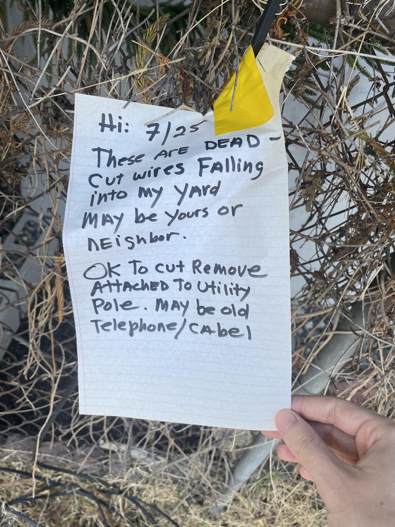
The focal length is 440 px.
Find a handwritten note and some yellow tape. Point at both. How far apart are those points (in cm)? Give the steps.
Handwritten note: pixel (179, 265), depth ≈ 28.6 cm
Yellow tape: pixel (243, 101), depth ≈ 26.0 cm
Gap across the image ≈ 10.4 cm
Depth gap = 28.6 − 26.0 = 2.6 cm
Total distance = √(gap across the image² + depth gap²) = √(10.4² + 2.6²) = 10.7 cm
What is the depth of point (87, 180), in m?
0.283
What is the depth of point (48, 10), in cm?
32.3
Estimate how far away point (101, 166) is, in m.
0.284
